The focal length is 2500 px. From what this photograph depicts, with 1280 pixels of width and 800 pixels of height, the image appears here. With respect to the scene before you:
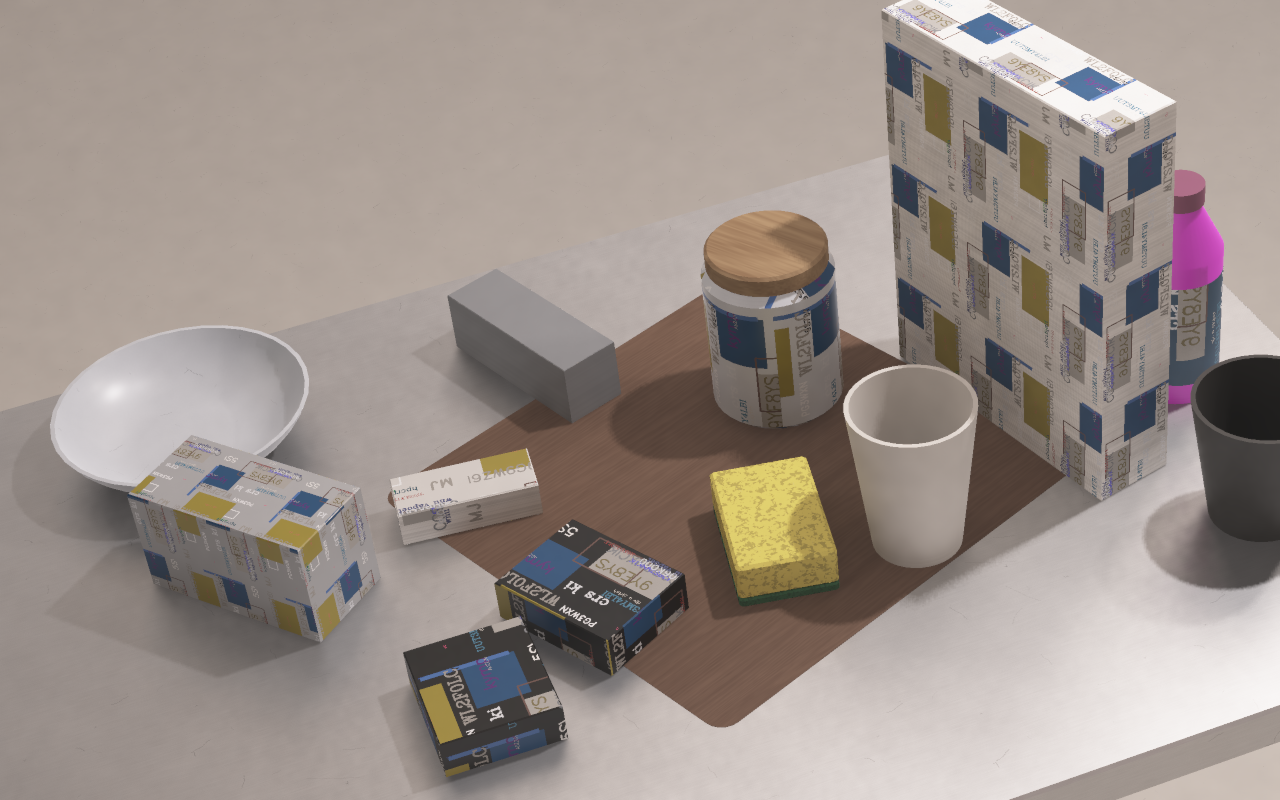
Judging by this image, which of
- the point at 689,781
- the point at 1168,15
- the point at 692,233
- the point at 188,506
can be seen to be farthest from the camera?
the point at 1168,15

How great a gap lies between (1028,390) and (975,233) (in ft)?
0.35

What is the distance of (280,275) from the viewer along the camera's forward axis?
322.2 centimetres

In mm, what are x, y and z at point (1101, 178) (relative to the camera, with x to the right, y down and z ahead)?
(259, -125, 1405)

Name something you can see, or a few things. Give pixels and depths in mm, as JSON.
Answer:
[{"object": "box", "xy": [466, 496], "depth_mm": 1579}]

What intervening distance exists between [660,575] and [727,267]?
21.1 centimetres

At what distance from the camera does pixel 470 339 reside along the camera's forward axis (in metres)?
1.73

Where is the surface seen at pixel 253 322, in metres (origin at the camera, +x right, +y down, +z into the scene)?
(-0.486, -0.098, 3.144)

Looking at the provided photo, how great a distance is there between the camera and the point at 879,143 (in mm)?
3318

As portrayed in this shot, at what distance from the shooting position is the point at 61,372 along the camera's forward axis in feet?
10.18

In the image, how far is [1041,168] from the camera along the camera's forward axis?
4.760 ft

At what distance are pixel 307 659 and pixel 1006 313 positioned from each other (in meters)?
0.48

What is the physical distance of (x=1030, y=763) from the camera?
1.38 metres

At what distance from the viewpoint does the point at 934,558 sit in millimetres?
1514

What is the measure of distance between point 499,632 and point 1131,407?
0.41m

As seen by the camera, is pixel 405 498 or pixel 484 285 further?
pixel 484 285

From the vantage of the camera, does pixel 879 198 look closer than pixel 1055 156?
No

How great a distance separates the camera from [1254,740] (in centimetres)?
140.4
